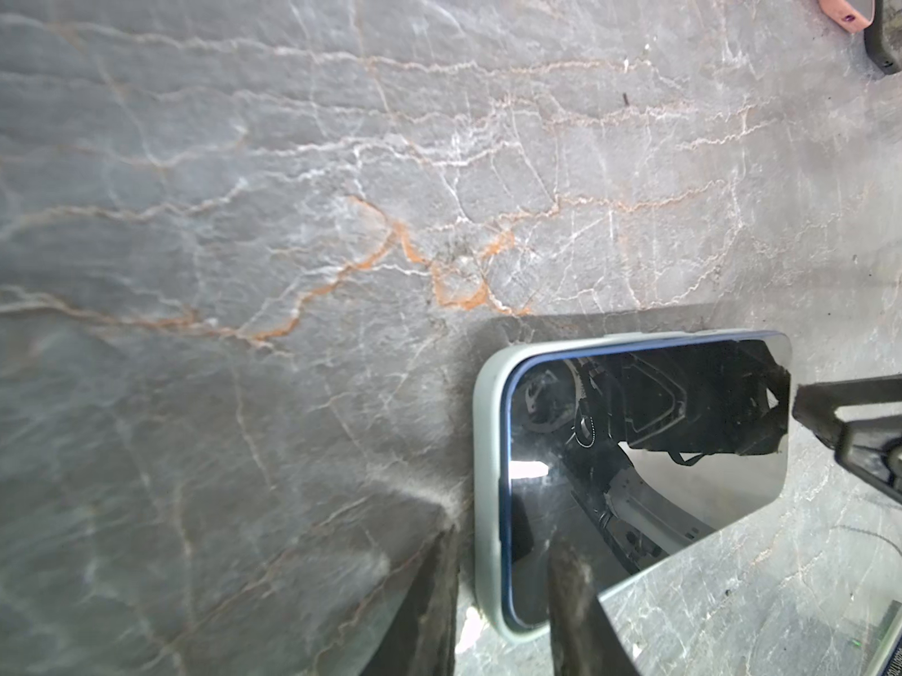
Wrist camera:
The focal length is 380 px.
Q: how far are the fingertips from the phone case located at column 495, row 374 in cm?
Approximately 4.1 centimetres.

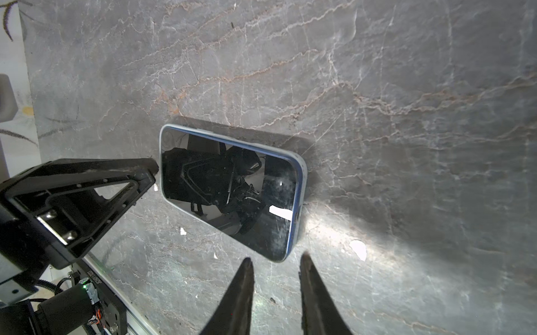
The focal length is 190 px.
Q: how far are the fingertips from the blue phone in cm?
Approximately 6.8 centimetres.

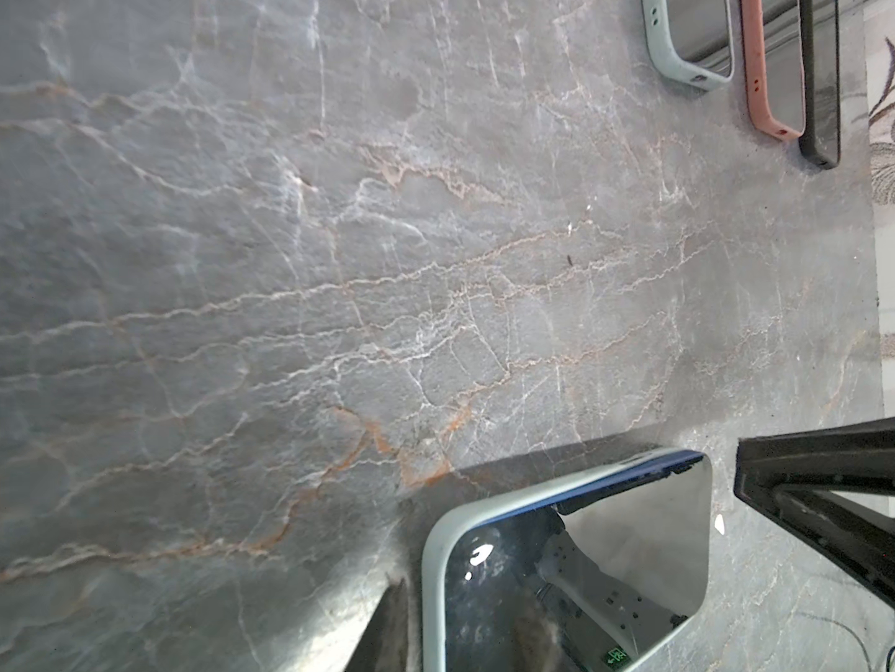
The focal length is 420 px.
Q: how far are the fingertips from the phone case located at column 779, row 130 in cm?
Approximately 35.3 centimetres.

